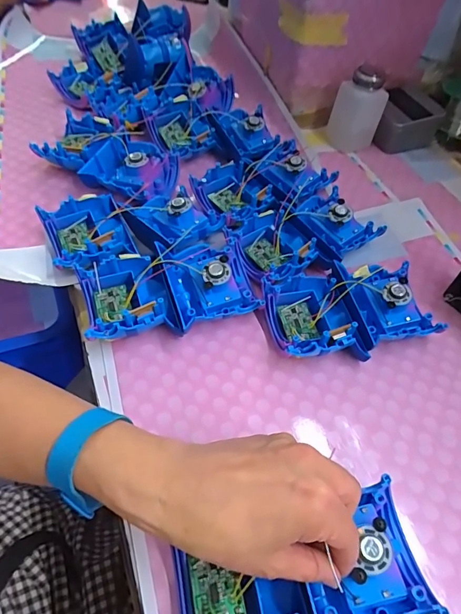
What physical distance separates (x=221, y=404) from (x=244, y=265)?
15.2 cm

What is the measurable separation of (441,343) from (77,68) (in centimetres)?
62.4

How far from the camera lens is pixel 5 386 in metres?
0.257

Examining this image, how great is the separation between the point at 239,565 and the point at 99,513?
1.011ft

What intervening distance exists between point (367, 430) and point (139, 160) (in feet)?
1.211

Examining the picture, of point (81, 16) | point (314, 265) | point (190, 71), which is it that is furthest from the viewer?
point (81, 16)

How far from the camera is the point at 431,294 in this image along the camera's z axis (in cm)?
44.4

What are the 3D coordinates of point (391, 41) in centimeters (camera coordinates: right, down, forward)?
(22.5, -37.2, 57.6)

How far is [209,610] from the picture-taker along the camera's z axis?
247mm

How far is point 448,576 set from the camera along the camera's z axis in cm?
28.3

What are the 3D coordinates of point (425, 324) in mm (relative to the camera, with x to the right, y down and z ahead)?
(183, 16, 387)

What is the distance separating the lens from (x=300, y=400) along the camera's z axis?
0.356 m

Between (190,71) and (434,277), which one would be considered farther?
(190,71)

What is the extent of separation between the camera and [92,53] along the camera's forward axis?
63.6cm

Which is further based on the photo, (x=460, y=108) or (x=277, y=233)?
(x=460, y=108)

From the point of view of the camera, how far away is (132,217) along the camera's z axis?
1.417 feet

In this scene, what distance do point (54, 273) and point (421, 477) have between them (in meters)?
0.379

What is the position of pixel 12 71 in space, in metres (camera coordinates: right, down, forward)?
(-0.336, -0.364, 0.635)

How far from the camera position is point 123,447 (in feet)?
0.759

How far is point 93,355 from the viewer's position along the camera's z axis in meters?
0.368

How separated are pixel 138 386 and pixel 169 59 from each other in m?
0.486

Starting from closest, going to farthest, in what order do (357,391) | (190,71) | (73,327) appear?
(357,391)
(73,327)
(190,71)

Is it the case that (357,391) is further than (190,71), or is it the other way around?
(190,71)
